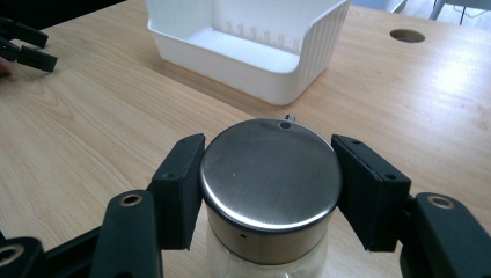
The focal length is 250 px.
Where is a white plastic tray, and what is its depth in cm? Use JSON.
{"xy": [256, 43], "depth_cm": 38.3}
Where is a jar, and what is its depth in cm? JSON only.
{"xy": [270, 174], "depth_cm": 7.5}
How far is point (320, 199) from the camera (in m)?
0.068
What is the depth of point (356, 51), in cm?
36.2
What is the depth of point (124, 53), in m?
0.384
